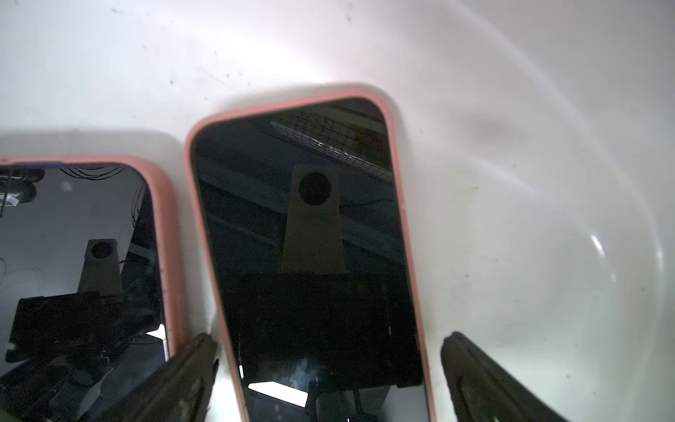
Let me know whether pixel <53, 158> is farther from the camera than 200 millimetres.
No

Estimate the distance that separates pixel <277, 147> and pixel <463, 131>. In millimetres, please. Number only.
75

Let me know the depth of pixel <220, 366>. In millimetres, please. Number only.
96

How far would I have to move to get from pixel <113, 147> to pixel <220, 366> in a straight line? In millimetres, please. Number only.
88

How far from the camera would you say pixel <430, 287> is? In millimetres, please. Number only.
103

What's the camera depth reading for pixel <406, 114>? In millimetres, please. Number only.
94

